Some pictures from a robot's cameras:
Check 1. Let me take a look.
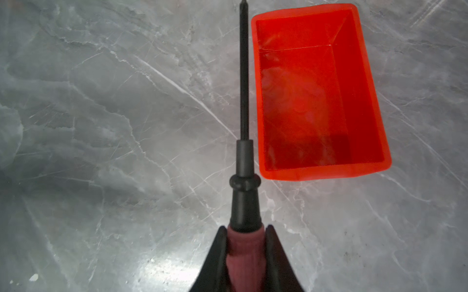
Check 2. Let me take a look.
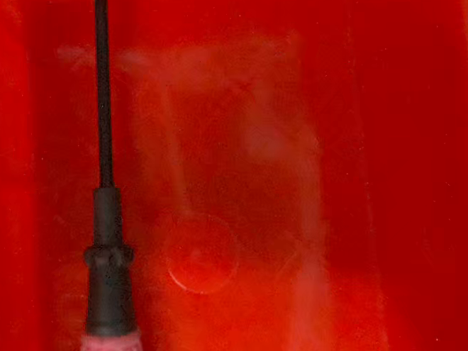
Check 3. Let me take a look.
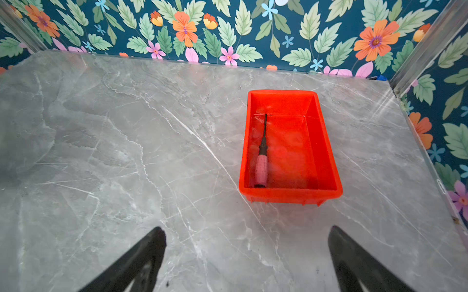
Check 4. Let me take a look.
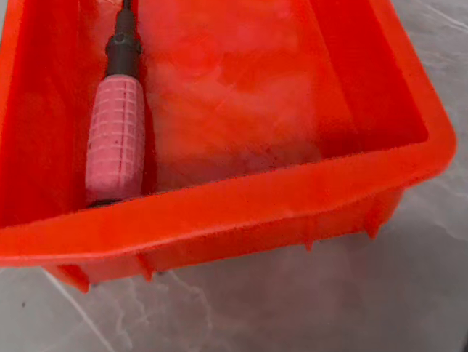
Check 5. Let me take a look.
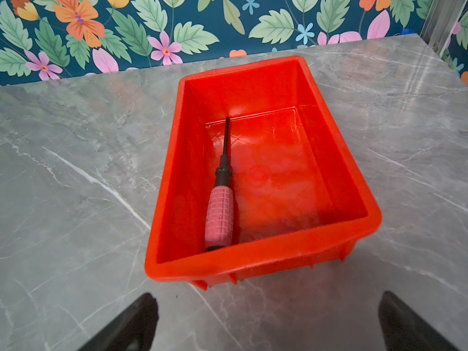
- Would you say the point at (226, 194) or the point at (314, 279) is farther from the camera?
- The point at (226, 194).
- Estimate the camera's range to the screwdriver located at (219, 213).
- Approximately 17.6 centimetres.
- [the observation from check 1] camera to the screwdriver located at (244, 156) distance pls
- Approximately 8.2 centimetres.
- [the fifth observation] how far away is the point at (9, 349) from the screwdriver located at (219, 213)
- Approximately 17.5 centimetres.
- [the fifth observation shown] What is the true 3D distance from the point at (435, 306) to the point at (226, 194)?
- Approximately 16.2 centimetres.
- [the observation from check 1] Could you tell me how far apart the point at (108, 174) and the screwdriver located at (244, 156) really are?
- Approximately 27.1 centimetres.
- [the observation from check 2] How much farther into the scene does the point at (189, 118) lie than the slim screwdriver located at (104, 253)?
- Approximately 2.9 centimetres.
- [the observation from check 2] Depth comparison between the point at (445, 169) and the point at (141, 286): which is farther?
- The point at (141, 286).
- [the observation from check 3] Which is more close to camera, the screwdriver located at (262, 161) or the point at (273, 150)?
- The screwdriver located at (262, 161).
